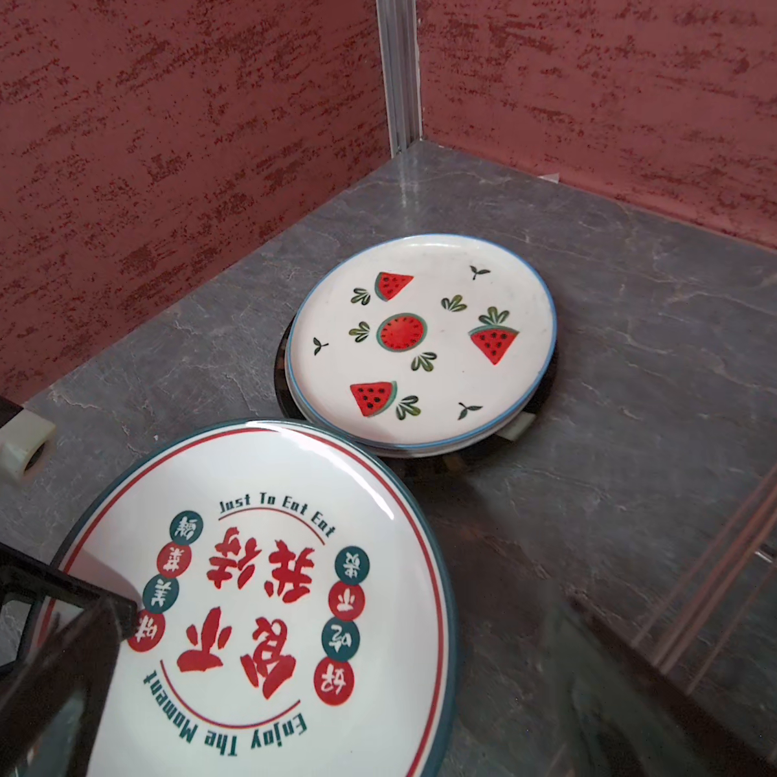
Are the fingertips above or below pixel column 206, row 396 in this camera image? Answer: below
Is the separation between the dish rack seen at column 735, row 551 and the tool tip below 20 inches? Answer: yes
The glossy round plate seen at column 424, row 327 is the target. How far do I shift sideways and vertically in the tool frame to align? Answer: right 3.1 inches, down 1.4 inches
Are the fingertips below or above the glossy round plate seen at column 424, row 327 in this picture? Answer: below
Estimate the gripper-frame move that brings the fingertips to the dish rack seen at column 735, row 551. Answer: right 9.1 inches, down 4.0 inches, forward 4.7 inches
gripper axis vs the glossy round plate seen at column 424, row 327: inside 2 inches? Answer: no
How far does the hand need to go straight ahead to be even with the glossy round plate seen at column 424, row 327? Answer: approx. 10.8 inches
